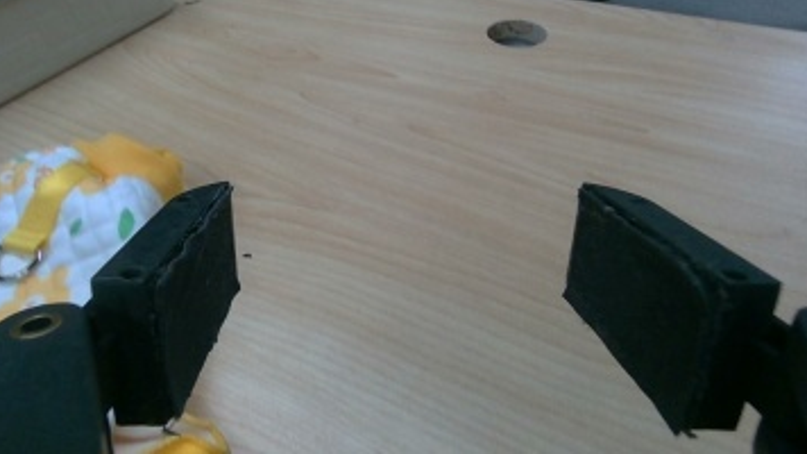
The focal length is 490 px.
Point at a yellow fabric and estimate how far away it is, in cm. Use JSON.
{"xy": [119, 155], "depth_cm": 24.3}
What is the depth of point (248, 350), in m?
0.221
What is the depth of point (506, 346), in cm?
21.3
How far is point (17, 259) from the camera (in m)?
0.206
